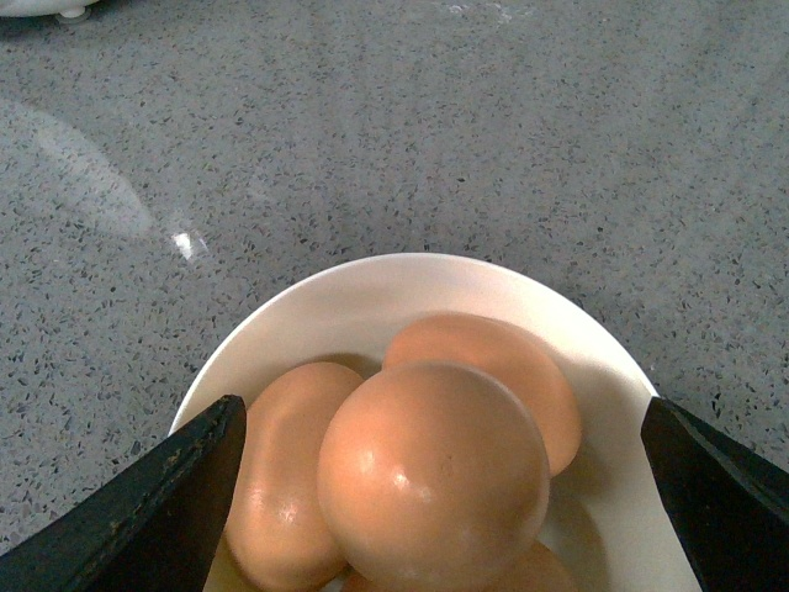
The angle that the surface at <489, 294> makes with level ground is 47 deg.
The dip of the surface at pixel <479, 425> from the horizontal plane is 16 deg.
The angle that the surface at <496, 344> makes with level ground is 5 deg.
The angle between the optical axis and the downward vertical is 31 deg.
